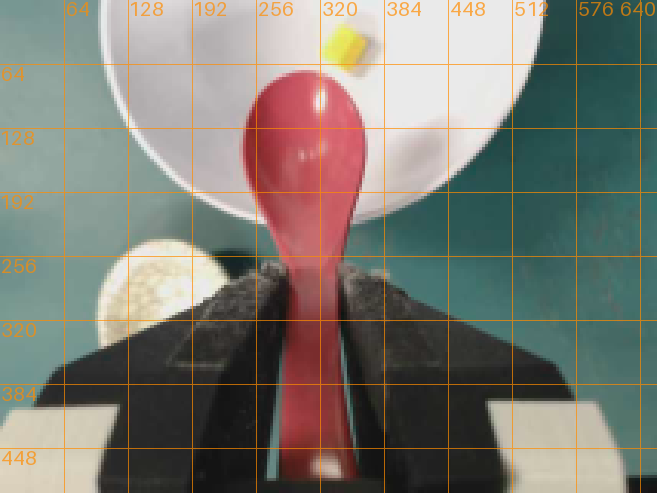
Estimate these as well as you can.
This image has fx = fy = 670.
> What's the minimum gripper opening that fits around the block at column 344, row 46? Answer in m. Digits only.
0.014
